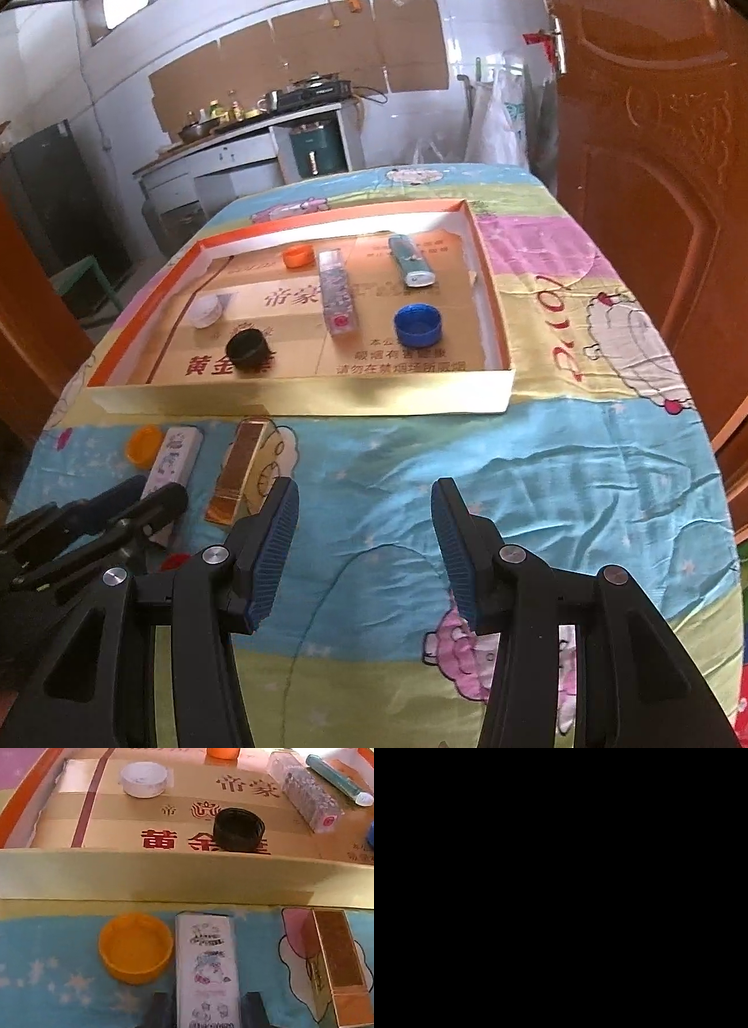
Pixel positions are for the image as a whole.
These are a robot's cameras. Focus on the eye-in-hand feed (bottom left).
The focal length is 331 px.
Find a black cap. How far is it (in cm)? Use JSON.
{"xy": [239, 830], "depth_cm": 18.9}
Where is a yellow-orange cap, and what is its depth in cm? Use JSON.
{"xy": [135, 947], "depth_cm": 13.4}
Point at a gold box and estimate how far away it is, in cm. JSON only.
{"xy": [341, 972], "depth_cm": 12.9}
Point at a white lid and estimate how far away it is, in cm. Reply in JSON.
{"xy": [144, 780], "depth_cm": 20.0}
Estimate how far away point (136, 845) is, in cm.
18.1
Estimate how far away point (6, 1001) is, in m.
0.114
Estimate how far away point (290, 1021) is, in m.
0.130
